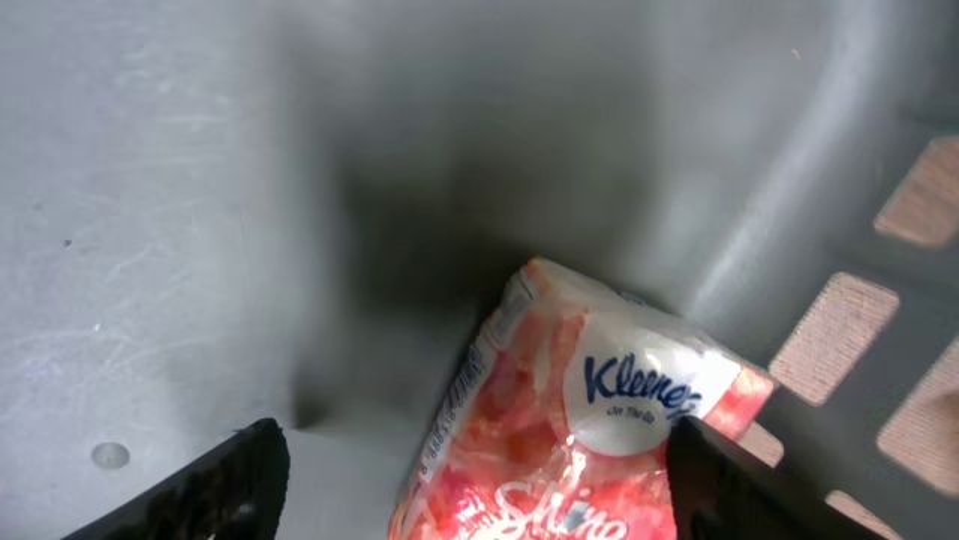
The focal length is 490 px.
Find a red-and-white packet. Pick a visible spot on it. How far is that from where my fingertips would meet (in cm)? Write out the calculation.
Where the fingertips would meet: at (476, 444), depth ≈ 9.5 cm
Red-and-white packet: at (591, 368), depth ≈ 8.5 cm
Forward = object depth − fingertip depth = 8.5 − 9.5 = -1.0 cm
Right of the fingertips ≈ 2.0 cm
Down from the fingertips ≈ -1.7 cm
Straight-line distance = √(forward² + right² + down²) = √((-1.0)² + 2.0² + (-1.7)²) = 2.8 cm
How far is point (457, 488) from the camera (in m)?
0.093
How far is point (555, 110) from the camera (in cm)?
9.4
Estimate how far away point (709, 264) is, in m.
0.114
